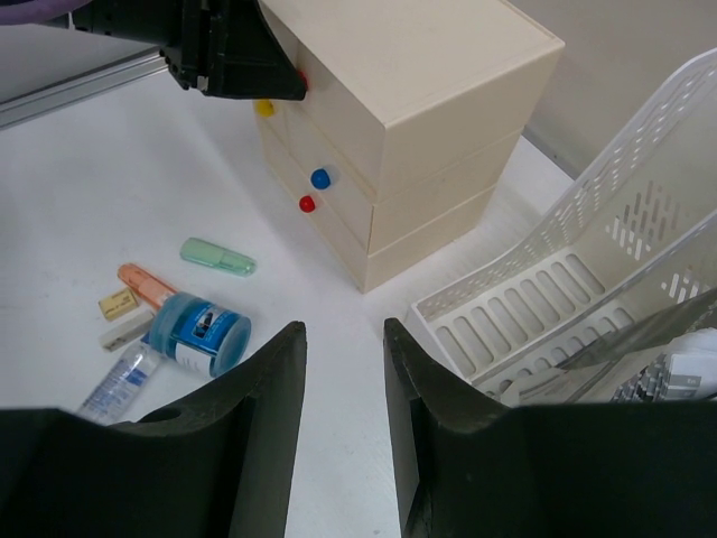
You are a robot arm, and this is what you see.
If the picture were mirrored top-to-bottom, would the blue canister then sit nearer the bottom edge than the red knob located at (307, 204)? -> No.
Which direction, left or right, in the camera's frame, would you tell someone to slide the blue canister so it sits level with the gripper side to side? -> Right.
